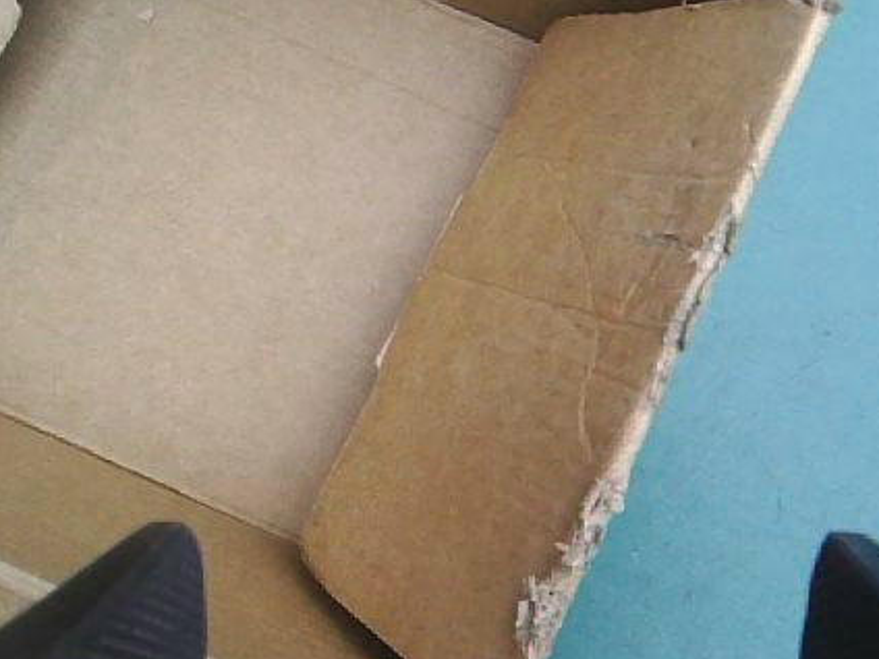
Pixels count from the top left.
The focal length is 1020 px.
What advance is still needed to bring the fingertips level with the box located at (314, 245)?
201 mm
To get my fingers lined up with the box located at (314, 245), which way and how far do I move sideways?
Left: 57 mm
